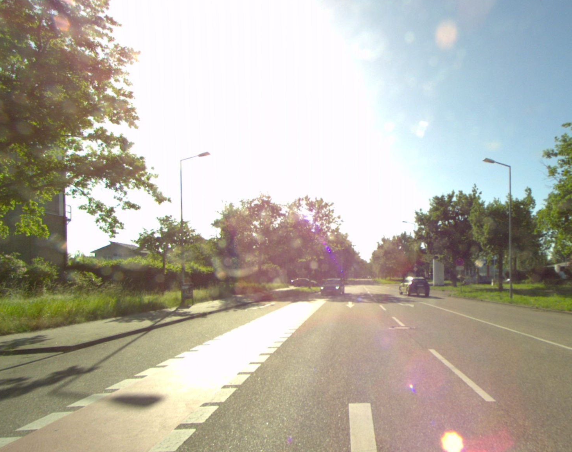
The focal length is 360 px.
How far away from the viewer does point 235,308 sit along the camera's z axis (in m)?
20.7

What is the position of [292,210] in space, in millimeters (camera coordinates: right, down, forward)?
(1181, -1617, 41718)

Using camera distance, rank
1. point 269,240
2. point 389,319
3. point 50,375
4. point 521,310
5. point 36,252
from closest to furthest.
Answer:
point 50,375 → point 389,319 → point 521,310 → point 36,252 → point 269,240

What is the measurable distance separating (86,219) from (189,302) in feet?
22.4

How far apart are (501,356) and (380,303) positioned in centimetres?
1421

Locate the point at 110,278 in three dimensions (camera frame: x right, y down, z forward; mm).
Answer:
(-11776, 3844, 27026)

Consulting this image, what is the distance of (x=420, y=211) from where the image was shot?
127ft

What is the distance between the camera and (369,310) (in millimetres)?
16197

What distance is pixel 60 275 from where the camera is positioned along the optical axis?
27801mm

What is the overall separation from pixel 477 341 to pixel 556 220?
1029cm

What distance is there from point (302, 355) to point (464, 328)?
19.4 ft

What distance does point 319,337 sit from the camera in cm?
945

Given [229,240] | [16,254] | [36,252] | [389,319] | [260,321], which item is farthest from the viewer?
[229,240]

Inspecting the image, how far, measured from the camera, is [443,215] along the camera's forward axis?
3778cm

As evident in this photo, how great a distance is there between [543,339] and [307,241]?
30.3 m

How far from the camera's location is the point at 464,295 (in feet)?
79.7

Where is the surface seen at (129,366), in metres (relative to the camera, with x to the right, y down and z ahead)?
(-3.12, 2.89, 7.62)

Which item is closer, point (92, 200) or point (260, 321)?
point (260, 321)

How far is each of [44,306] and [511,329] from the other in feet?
50.2

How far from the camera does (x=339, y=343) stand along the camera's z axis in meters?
8.44

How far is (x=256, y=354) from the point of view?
7804 millimetres

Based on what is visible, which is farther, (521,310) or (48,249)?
(48,249)

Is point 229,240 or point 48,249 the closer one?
point 48,249
